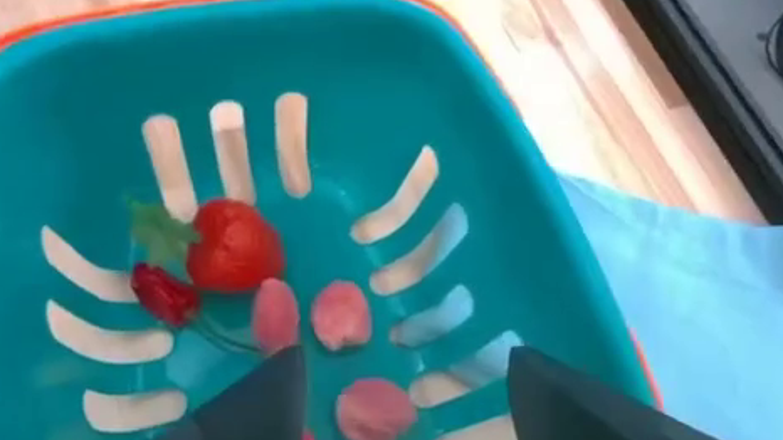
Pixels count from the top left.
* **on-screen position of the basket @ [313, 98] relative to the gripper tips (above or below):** above
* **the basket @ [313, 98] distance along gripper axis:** 14 centimeters
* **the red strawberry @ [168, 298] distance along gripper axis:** 10 centimeters
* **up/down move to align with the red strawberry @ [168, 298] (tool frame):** 3 centimeters down
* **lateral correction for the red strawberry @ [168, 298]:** 9 centimeters left
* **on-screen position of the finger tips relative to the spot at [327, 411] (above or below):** above
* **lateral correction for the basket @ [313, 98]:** left
